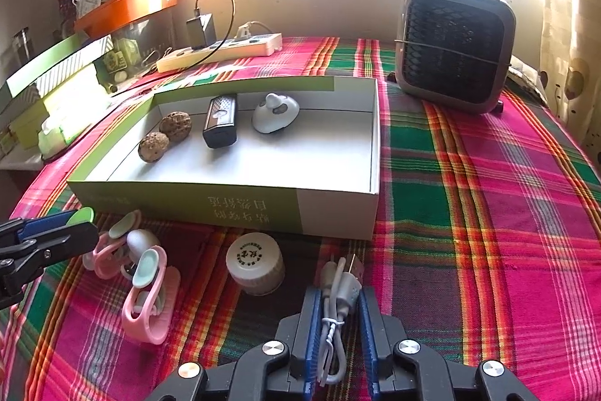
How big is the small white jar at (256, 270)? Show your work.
Actual span ~ 3.1 cm
Edges: (246, 234), (264, 295)
Span in pixels = sqrt((264 - 246)**2 + (295 - 234)**2) = 64 px
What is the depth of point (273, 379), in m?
0.07
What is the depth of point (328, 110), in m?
0.24
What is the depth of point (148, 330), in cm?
9.9
